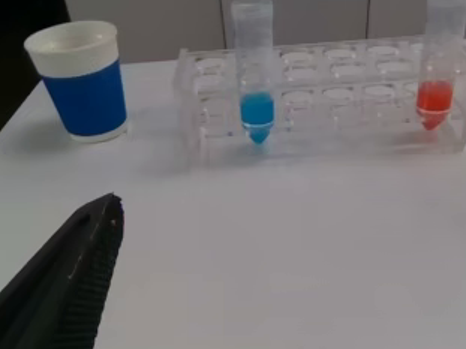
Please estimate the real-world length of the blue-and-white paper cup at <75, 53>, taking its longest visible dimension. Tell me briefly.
10.8 centimeters.

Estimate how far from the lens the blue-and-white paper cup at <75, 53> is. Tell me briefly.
Somewhere near 39.5 centimeters.

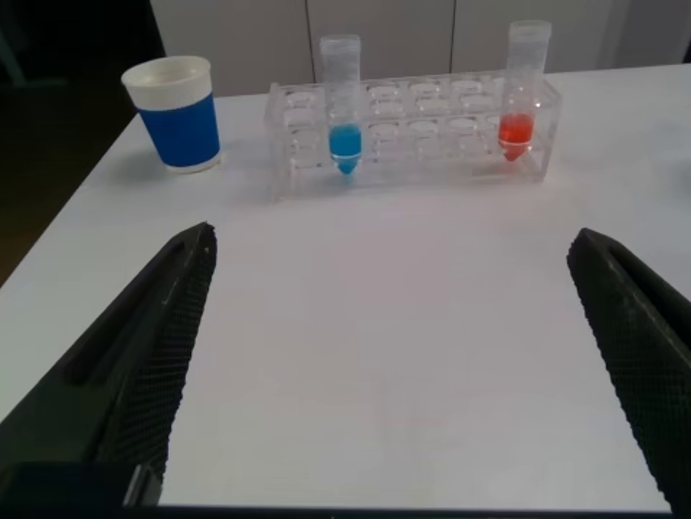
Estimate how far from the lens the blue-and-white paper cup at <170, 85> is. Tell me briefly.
Somewhere near 39.3 centimeters.

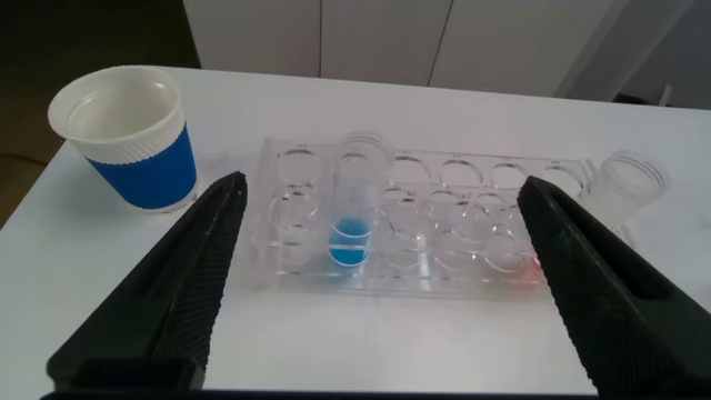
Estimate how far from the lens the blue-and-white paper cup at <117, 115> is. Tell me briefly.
Somewhere near 25.4 centimeters.

